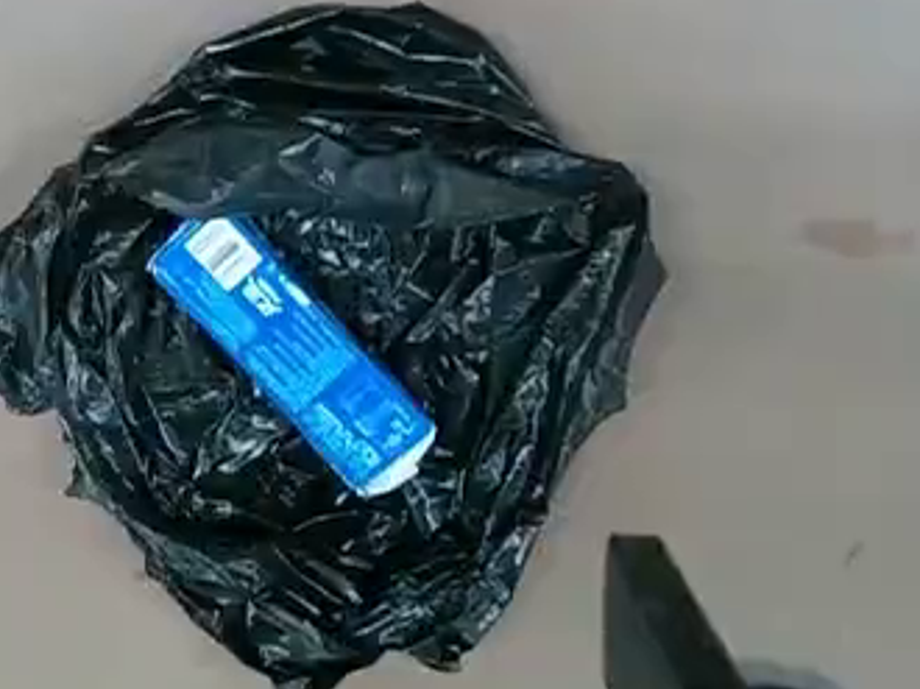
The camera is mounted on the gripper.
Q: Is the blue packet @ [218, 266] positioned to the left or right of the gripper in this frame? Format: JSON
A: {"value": "left"}
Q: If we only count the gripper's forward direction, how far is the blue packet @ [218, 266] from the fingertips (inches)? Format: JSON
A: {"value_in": 16.4}
